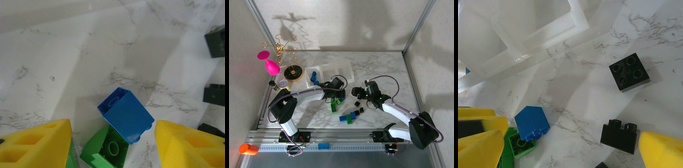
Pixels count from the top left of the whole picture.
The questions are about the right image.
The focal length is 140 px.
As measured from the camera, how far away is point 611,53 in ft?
0.595

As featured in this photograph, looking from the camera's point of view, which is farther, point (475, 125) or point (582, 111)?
point (582, 111)

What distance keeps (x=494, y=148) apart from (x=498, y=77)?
0.261 m

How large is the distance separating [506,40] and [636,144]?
22.7cm

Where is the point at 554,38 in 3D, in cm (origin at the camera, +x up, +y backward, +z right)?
(6.6, -19.5, -2.2)

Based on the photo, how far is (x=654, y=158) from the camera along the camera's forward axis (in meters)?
0.078

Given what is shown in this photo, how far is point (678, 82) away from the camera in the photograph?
138mm

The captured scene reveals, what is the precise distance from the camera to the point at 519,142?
21.2cm

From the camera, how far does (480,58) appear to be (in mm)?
280

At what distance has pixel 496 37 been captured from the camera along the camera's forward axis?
330 mm

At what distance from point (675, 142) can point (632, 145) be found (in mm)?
54

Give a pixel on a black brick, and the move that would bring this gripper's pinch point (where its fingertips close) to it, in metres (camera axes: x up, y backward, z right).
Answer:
(619, 137), offset (-0.013, -0.036, 0.046)

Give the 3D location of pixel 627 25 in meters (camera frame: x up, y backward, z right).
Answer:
(0.077, -0.177, 0.073)

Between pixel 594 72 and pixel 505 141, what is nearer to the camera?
pixel 594 72

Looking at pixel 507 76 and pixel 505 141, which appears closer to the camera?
pixel 505 141

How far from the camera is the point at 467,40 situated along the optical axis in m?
0.271

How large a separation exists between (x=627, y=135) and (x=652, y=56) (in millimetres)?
93

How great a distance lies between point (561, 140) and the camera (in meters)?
0.197
